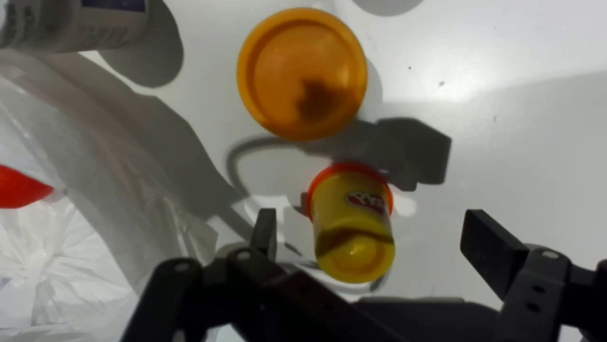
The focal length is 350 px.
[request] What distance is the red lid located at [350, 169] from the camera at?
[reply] Somewhere near 203 millimetres.
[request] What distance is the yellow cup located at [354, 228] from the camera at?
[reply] Somewhere near 162 millimetres.
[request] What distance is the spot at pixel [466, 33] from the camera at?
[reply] Somewhere near 176 millimetres.
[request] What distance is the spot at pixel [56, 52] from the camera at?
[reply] Somewhere near 140 millimetres.
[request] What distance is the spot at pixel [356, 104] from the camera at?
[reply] Somewhere near 140 millimetres.
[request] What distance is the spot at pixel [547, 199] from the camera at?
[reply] Somewhere near 208 millimetres.
